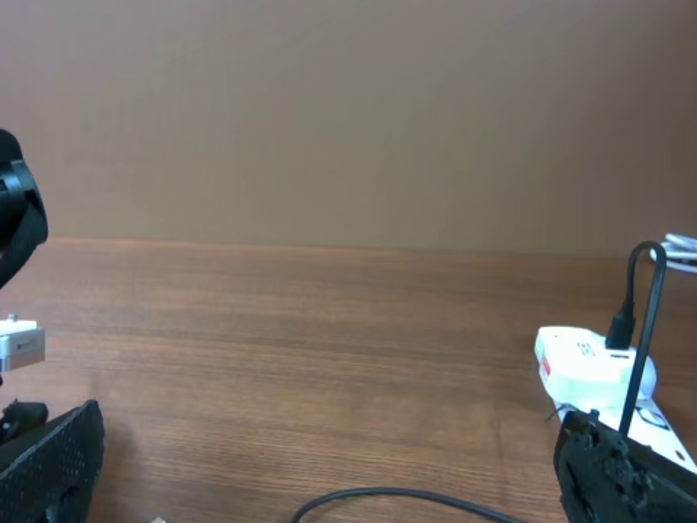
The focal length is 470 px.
quick q: the spot at column 423, row 60 under 900 mm from the cam?
yes

Find the distance between the spot at column 623, row 278 and the camera.
565 mm.

depth of the spot at column 552, row 273
576 mm.

What's the range from the camera to the spot at column 211, row 240?
661 mm or so.

